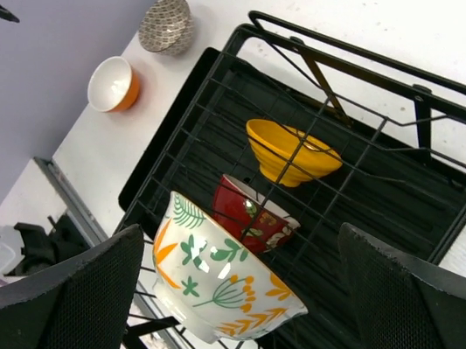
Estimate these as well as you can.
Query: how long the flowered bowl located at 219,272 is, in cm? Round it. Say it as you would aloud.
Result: Nine centimetres.
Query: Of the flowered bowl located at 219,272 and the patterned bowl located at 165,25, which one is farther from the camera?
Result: The patterned bowl.
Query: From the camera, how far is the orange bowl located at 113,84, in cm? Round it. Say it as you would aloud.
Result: Seventy-three centimetres.
